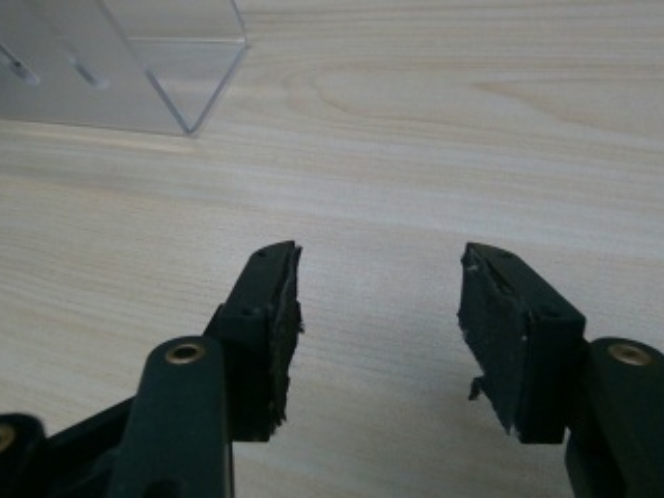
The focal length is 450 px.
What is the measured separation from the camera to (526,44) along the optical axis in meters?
0.194

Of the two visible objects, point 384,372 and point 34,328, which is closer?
point 384,372

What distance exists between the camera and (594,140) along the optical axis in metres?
0.163

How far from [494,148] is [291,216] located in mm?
82

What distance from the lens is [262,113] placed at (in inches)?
8.14

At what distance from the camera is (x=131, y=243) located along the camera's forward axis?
0.184 m

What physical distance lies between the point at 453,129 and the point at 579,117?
0.047 metres

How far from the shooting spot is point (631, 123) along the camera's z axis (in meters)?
0.162

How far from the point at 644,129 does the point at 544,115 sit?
0.034 meters

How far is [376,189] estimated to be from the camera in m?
0.172

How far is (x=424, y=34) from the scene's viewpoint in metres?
0.212

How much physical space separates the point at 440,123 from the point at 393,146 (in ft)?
0.072

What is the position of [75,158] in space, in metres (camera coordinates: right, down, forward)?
(-0.123, -0.043, 0.218)

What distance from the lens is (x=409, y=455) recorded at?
12.4cm

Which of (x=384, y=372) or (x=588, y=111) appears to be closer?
(x=384, y=372)

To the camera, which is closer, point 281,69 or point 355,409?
point 355,409

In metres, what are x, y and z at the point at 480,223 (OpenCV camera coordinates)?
(0.052, -0.009, 0.156)
